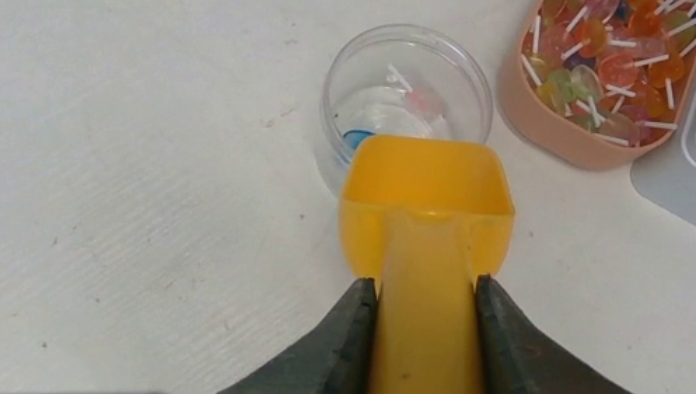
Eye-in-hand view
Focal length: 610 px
Say how far the spot at pixel [458, 361] is from the spot at pixel [301, 236]. Give it in centimeters. 21.9
Please give distance of the spot at pixel [65, 136] from the spot at pixel [328, 269]. Give it in centimeters. 14.9
what is distance of the spot at pixel [328, 269] to the camera
Give it in centimeters. 32.0
What's the depth of the spot at pixel [45, 314] in this frame? Give it in centimeters. 30.2
camera to the spot at pixel [263, 70] distance pls
Give it in centimeters. 35.1
Which object lies further away from the lens, the spot at pixel [458, 361] or the spot at pixel [65, 136]? spot at pixel [65, 136]
Estimate how far from the lens the spot at pixel [301, 236] is. Give it in centimeters. 32.4
